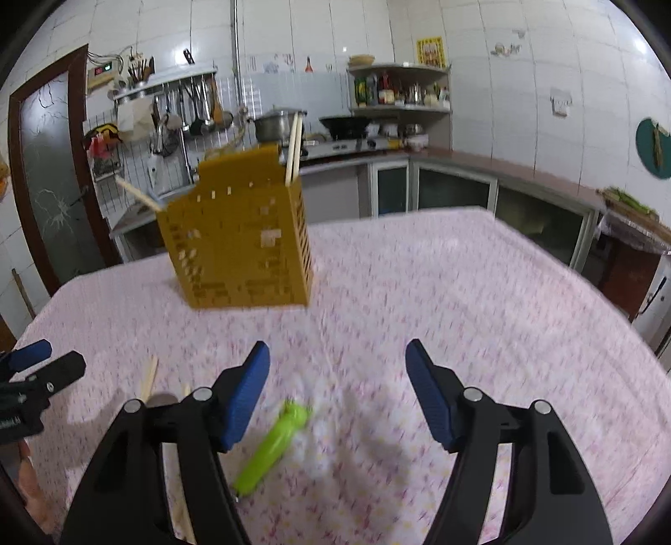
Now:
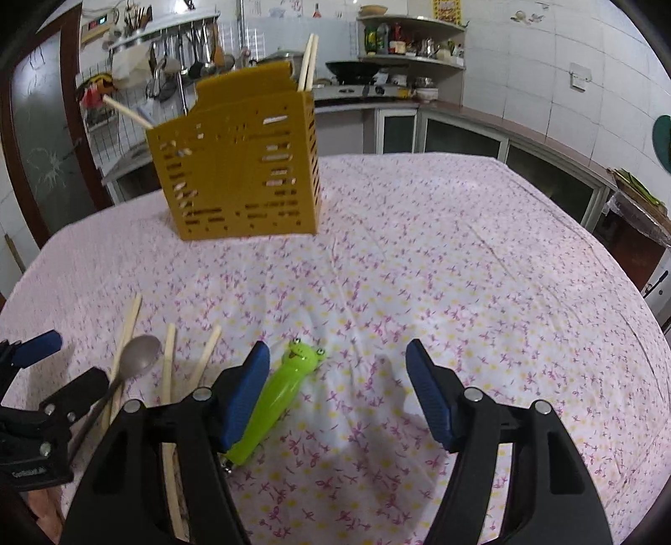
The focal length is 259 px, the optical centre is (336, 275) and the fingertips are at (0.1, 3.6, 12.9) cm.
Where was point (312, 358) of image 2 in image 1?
[302, 414]
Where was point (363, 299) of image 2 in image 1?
[346, 365]
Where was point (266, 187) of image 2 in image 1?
[263, 267]
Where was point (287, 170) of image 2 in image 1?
[280, 253]
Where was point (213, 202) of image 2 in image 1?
[217, 278]
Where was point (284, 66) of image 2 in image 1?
[274, 150]
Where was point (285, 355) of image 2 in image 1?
[281, 411]
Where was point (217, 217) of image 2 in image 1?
[222, 291]
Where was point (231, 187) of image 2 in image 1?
[232, 266]
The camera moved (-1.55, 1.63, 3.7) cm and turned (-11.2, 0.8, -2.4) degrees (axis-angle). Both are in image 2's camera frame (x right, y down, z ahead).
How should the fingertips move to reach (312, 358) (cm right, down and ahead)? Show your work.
In image 1: (302, 414)
Lens distortion: too large to triangulate
Depth by eye ≈ 13.5 cm
Right of the camera ≈ -1.3 cm
Down from the camera ≈ 4.5 cm
Offset = (right, down, depth) − fingertips = (-1.3, 4.5, 13.5) − (0.1, 3.6, 12.9) = (-1.4, 0.9, 0.6) cm
Is that point where the fingertips would close? yes
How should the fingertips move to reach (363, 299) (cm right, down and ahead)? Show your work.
In image 1: (346, 365)
Lens distortion: small
Corrected for the turn = (346, 365) rotated by (11.2, -0.8, 2.4) degrees = (339, 311)
Shift in x = 339 − 363 = -24 px
Pixels from centre = 339 − 336 = 3 px
Depth = (focal length × move right − pixels from centre × move ahead) ÷ shift = (259 × (-1.55) − 3 × 3.7) ÷ (-24) = (-401.45 − 11.1) ÷ (-24) = -412.55 ÷ (-24) = 17.2 cm
Right of the camera = (x − centre x) × depth ÷ focal length = (363 − 336) × 17.2 ÷ 259 = 1.8 cm
Down from the camera = (y − centre y) × depth ÷ focal length = (299 − 275) × 17.2 ÷ 259 = 1.6 cm
Offset = (right, down, depth) − fingertips = (1.8, 1.6, 17.2) − (0.1, 3.6, 12.9) = (1.7, -2.0, 4.3) cm
Is that point where the fingertips would close? no
